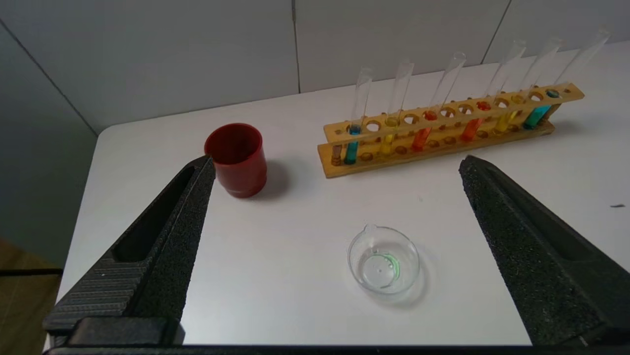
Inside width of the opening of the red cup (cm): 7.4cm
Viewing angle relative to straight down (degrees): 35 deg
